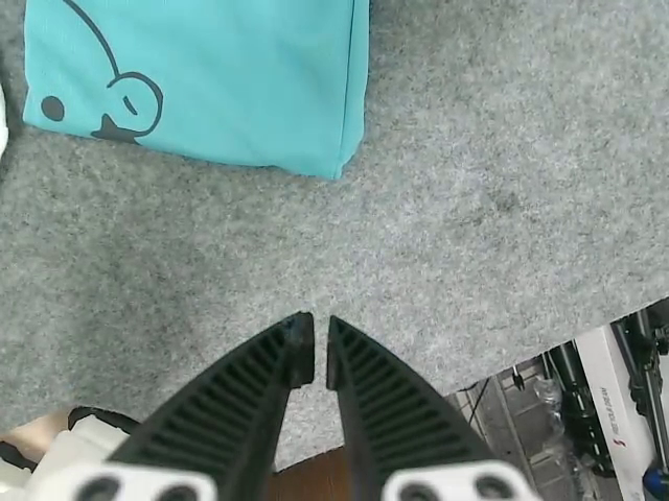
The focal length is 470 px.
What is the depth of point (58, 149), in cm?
22.8
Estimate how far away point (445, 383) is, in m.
0.297
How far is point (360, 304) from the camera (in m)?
0.273
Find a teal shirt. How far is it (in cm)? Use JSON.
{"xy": [240, 82], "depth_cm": 21.2}
